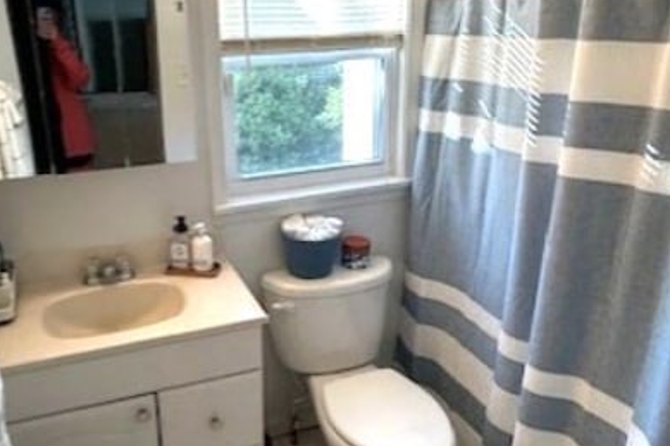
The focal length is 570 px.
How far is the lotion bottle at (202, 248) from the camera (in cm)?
181.7
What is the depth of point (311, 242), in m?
1.901
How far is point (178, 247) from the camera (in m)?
1.834
